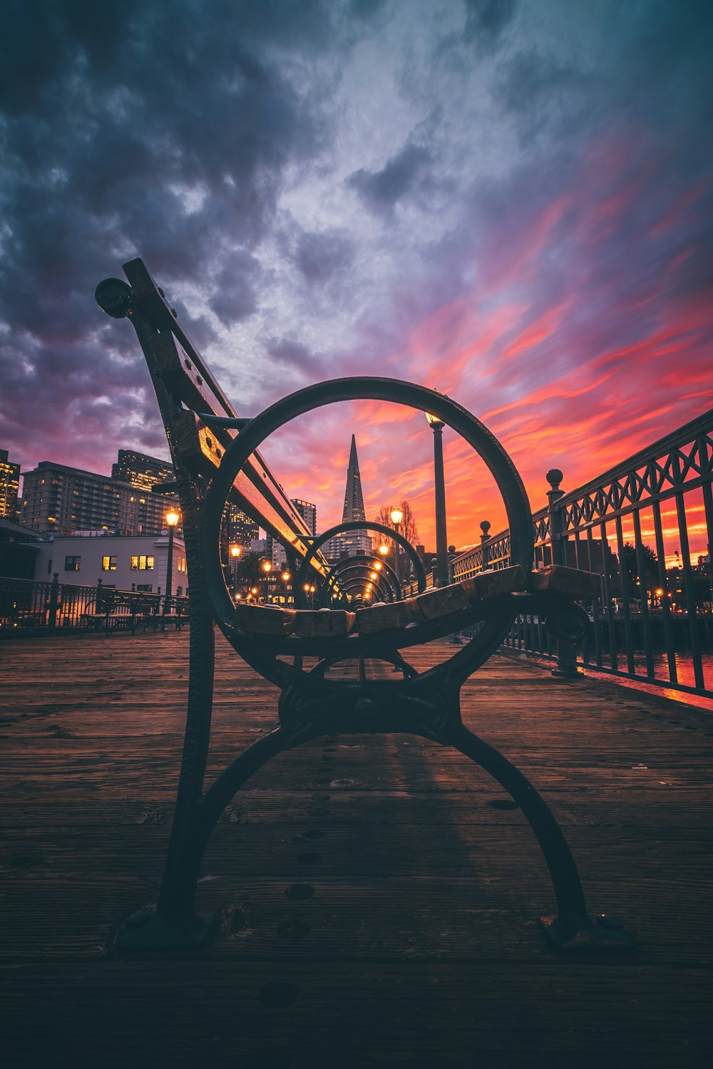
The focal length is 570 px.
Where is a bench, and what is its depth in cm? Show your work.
Pixel: (325, 634)
Edges: (138, 260), (555, 944)
Size in the image = sqrt((555 - 138)**2 + (944 - 260)**2) = 801 px
Real size ~ 103.4 cm
Depth = focal length * real size / size in the image = 570 * 103.4 / 801 = 73.6 cm
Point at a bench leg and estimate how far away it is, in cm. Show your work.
Pixel: (555, 856)
Edges: (460, 724), (602, 948)
Size in the image = sqrt((602 - 460)**2 + (948 - 724)**2) = 265 px
Real size ~ 32.4 cm
Depth = focal length * real size / size in the image = 570 * 32.4 / 265 = 69.7 cm
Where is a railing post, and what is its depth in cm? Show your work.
Pixel: (558, 558)
Edges: (552, 468), (569, 678)
Size in the image = sqrt((569 - 552)**2 + (678 - 468)**2) = 211 px
Real size ~ 99.0 cm
Depth = focal length * real size / size in the image = 570 * 99.0 / 211 = 267.4 cm
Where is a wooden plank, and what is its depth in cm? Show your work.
Pixel: (567, 581)
Edges: (532, 577), (601, 586)
Size in the image = sqrt((601 - 532)**2 + (586 - 577)**2) = 70 px
Real size ~ 8.2 cm
Depth = focal length * real size / size in the image = 570 * 8.2 / 70 = 66.8 cm
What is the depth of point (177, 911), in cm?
70.5
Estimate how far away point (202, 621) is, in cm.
76.8
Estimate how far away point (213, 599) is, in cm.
76.2
